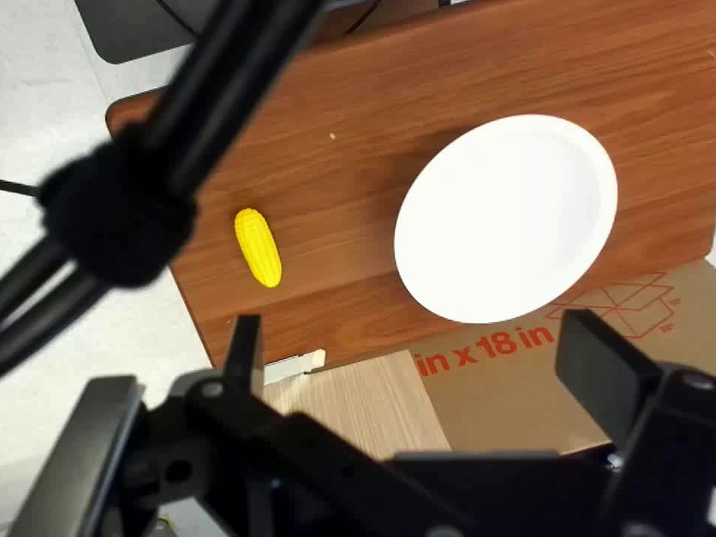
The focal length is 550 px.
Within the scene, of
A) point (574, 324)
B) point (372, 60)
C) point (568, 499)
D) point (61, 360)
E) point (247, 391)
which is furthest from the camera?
point (61, 360)

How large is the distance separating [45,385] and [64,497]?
5.545ft

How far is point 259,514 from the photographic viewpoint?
95mm

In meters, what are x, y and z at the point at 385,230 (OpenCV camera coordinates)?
(0.028, -0.040, 0.582)

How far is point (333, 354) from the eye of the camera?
65.4 centimetres

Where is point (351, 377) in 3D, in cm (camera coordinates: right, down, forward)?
(-0.8, 12.9, 64.5)

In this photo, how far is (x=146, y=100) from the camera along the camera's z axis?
0.48m

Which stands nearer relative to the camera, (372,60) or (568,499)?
(568,499)

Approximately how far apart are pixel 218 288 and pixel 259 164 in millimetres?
146

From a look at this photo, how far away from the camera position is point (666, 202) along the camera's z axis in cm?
63.4

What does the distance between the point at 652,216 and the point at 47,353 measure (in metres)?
1.47

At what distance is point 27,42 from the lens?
107.2 centimetres

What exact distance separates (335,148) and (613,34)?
27.6cm

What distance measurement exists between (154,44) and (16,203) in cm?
91.6

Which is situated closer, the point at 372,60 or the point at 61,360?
the point at 372,60

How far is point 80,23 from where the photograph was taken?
1072mm

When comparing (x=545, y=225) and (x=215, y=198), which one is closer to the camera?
(x=215, y=198)

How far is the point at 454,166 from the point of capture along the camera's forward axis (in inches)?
20.49

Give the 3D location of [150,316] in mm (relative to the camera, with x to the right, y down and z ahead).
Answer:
(-566, 131, 1456)

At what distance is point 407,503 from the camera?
0.08 metres

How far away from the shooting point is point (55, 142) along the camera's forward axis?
117.5 cm

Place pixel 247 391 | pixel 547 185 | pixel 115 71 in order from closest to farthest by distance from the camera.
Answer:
pixel 247 391
pixel 547 185
pixel 115 71

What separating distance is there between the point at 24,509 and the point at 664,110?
2.101ft
